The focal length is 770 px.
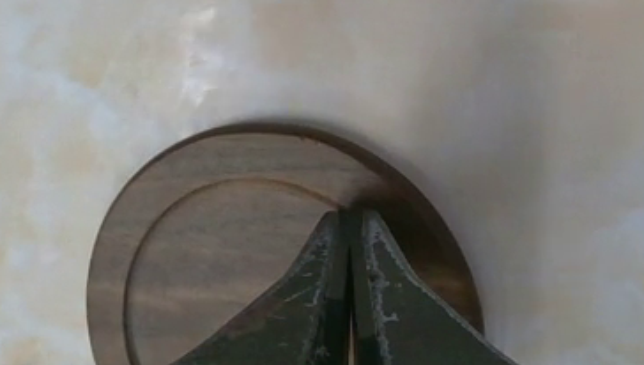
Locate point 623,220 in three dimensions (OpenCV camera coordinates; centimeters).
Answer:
(5.7, 0.7, 14.2)

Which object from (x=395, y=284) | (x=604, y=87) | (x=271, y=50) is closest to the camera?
(x=395, y=284)

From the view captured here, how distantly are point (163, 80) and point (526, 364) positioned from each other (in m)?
0.097

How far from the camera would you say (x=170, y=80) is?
0.167 m

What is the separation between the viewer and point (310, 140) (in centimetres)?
15.5

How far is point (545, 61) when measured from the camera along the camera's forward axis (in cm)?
14.0

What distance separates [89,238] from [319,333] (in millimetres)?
108

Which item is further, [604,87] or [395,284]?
[604,87]

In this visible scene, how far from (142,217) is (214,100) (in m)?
0.031

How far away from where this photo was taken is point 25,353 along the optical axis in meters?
0.198

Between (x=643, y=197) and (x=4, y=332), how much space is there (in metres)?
0.154

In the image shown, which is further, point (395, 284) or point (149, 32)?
point (149, 32)

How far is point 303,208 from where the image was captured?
159 mm

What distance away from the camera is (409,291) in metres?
0.102

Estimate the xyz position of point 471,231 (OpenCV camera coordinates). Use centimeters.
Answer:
(3.0, 1.0, 15.2)

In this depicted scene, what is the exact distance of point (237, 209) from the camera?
0.541 feet

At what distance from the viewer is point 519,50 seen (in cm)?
14.1

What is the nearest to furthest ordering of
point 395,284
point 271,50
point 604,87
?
1. point 395,284
2. point 604,87
3. point 271,50

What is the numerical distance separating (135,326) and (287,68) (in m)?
0.070

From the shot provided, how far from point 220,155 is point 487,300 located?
63mm

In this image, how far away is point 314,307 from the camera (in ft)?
0.317

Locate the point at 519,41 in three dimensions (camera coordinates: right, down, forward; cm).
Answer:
(3.7, -2.7, 14.1)
